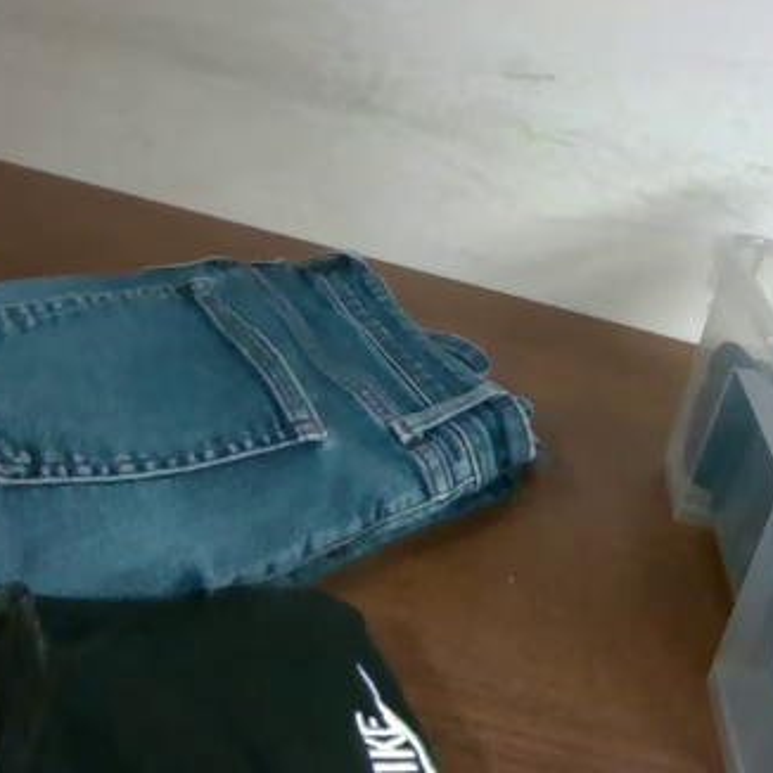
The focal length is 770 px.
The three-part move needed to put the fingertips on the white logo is 0.007 m to the left, 0.135 m down and 0.085 m forward.
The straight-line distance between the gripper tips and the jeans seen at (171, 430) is 0.238 m.
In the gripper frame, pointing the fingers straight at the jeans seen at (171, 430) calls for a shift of 0.102 m to the left and 0.095 m down.
